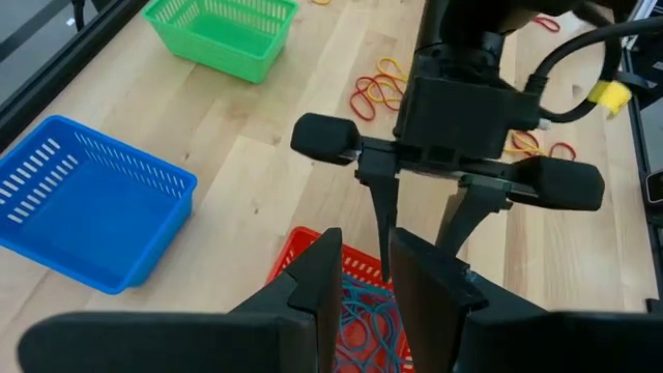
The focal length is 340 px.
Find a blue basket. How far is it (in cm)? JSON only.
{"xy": [95, 198], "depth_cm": 33.0}
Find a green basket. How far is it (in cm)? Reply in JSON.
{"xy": [226, 34], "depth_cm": 45.2}
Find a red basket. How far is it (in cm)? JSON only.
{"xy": [359, 263], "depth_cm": 30.4}
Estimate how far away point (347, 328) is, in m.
0.310
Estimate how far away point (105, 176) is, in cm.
34.0
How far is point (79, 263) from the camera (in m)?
0.302
